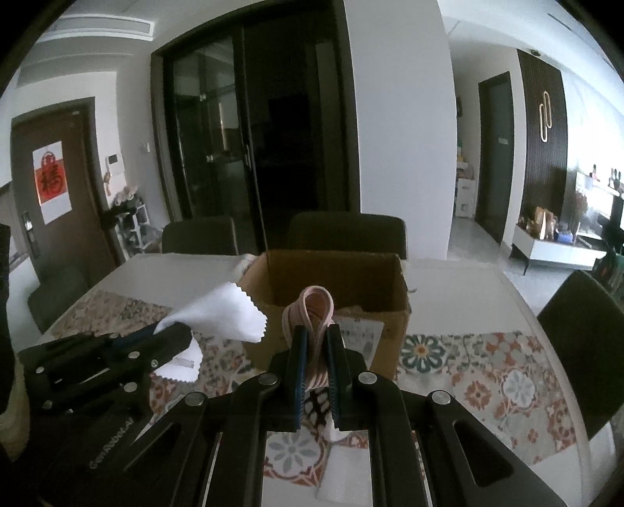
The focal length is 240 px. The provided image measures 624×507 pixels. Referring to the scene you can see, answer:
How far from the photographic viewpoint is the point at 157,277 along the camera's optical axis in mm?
701

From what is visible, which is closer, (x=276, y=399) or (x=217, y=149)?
(x=276, y=399)

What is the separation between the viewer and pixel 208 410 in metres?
0.06

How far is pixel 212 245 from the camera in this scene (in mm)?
834

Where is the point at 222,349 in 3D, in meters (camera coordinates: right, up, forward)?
(-0.179, -0.157, 0.424)

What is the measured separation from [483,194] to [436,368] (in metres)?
3.47

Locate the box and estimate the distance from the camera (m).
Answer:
(390, 280), 0.397 m

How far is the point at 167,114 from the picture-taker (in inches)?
54.89

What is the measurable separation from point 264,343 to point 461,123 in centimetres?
412.3

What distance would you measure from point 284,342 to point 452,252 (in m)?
2.44

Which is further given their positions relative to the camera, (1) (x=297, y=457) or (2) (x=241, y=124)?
(2) (x=241, y=124)

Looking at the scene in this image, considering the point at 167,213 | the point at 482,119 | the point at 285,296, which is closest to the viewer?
the point at 285,296

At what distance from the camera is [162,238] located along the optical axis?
87.0cm

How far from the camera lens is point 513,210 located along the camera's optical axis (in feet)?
6.26

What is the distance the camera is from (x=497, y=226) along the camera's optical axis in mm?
2380

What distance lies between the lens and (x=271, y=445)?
258 millimetres

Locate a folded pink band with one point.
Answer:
(312, 308)

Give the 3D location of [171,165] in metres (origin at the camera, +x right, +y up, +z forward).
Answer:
(-1.213, 0.867, 1.622)

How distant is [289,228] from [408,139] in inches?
37.46

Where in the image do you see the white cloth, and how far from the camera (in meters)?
[230, 312], 0.152 meters
